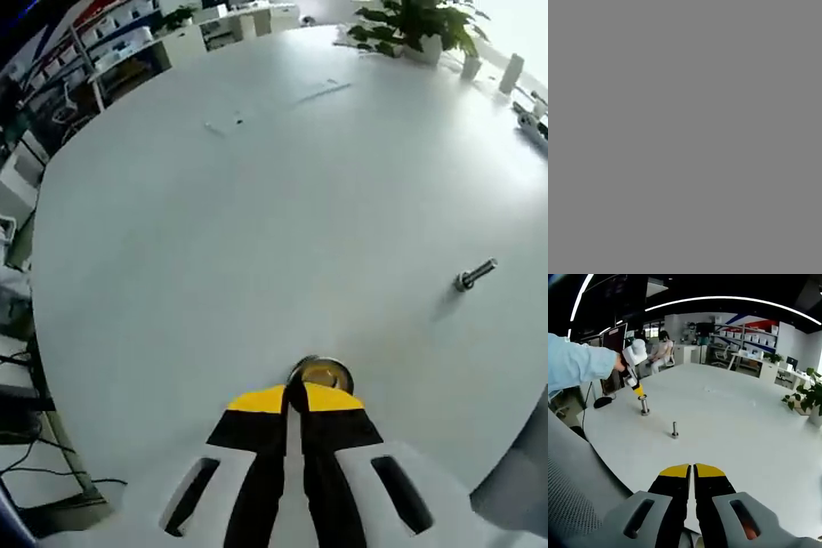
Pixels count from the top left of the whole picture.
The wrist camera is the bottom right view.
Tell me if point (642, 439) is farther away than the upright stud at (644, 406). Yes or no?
No.
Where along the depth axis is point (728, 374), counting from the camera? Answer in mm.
~948 mm.
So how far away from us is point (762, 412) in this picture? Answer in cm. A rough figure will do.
~49 cm.
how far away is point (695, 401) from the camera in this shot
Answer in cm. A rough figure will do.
~56 cm.
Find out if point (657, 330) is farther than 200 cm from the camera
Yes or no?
Yes.
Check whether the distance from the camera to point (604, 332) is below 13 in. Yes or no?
No.
